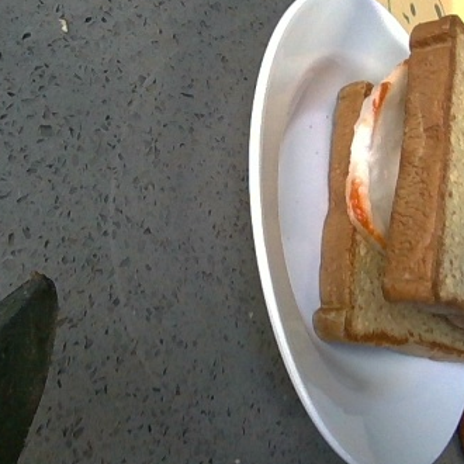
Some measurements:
How far the fingers are from the plate located at [388, 408] in cm? A rough figure will do.
About 15 cm from the plate located at [388, 408].
